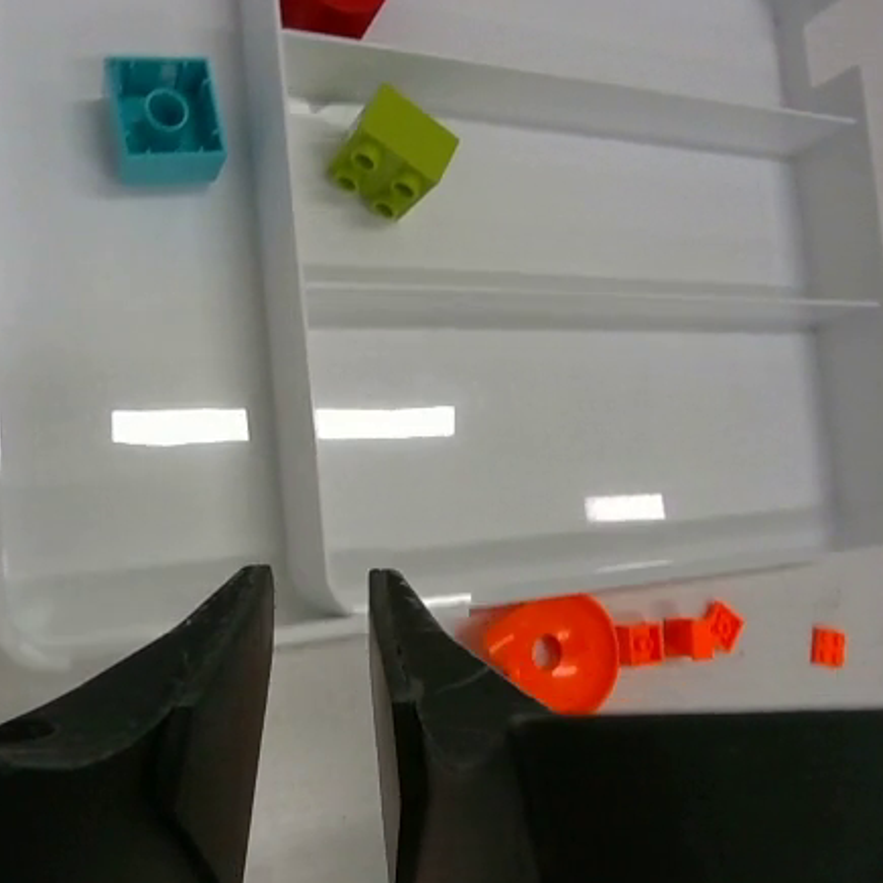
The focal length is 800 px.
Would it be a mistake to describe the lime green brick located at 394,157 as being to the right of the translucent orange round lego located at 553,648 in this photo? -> Yes.
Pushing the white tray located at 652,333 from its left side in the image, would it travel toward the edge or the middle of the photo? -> The edge.
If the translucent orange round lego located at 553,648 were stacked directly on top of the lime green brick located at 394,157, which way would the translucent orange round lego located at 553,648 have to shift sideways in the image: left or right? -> Left.
